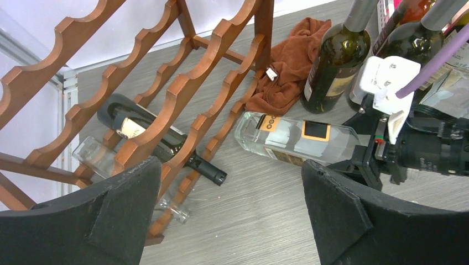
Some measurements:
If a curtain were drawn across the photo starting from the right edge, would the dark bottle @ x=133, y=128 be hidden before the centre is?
No
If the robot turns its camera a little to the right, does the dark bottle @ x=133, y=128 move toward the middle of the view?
No
